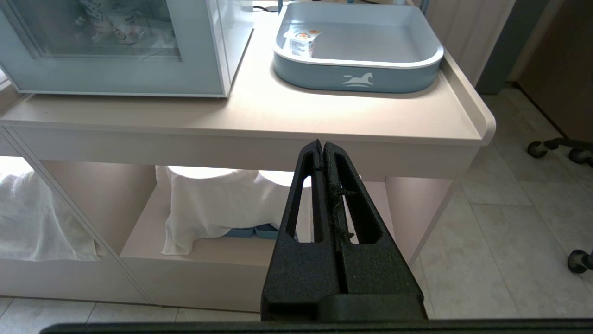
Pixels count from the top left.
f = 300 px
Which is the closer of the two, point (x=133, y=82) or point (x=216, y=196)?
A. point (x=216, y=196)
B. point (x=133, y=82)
B.
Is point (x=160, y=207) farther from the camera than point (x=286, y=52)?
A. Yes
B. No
A.
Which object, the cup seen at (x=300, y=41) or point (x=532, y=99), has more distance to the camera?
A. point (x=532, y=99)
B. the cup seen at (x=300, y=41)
A.
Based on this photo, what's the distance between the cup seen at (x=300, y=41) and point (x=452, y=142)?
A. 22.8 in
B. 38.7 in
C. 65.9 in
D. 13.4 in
D.
